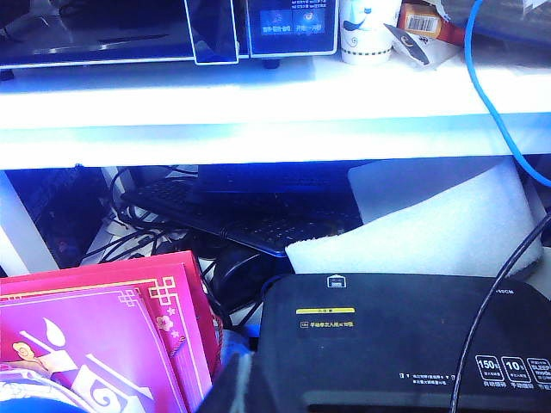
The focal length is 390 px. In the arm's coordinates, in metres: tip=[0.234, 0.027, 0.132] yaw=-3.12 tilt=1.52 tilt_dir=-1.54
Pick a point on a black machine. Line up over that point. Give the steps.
Black machine: pixel (353, 342)
Going straight down, the gripper lands: below the image
Offset right in the image ≈ 0.063 m
Offset up in the image ≈ 0.197 m
Image right, in the arm's axes = (cos(yaw), sin(yaw)) = (cos(-3.12), sin(-3.12)) = (-1.000, -0.022)
Image up, in the arm's axes = (-sin(yaw), cos(yaw)) = (0.022, -1.000)
Move = offset right · image right + offset up · image up = 0.063 · (-1.000, -0.022) + 0.197 · (0.022, -1.000) = (-0.059, -0.198) m
Target = tip + move = (0.234, 0.027) + (-0.059, -0.198) = (0.175, -0.171) m
Length of the move = √((-0.059)² + (-0.198)²) = 0.207 m
Lined up before moving (within 0.02 m)? 0.207 ≥ 0.02, so no
